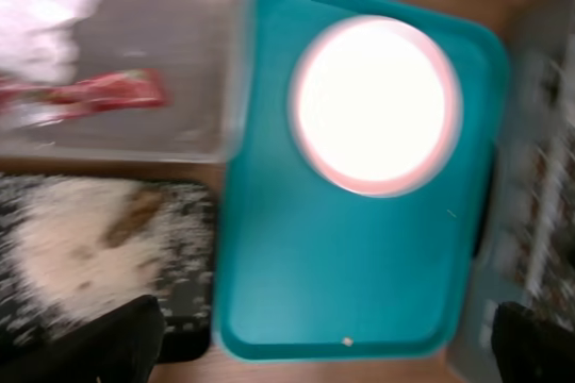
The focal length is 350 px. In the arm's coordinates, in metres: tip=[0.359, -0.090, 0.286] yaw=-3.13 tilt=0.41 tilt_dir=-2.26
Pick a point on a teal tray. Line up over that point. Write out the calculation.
Teal tray: at (343, 267)
Where the gripper would land: (255, 185)
Error right in the image: about 0.100 m
Error up in the image: about -0.100 m
Image right, in the arm's axes = (cos(yaw), sin(yaw)) = (cos(-3.13), sin(-3.13)) = (-1.000, -0.012)
Image up, in the arm's axes = (-sin(yaw), cos(yaw)) = (0.012, -1.000)
Move = error right * image right + error up * image up = 0.100 * (-1.000, -0.012) + (-0.100) * (0.012, -1.000) = (-0.101, 0.099) m
Goal = tip + move = (0.359, -0.090) + (-0.101, 0.099) = (0.258, 0.009) m
Distance to move = sqrt((-0.101)^2 + 0.099^2) = 0.141 m
Lined up before moving (within 0.02 m)? 0.141 >= 0.02, so no
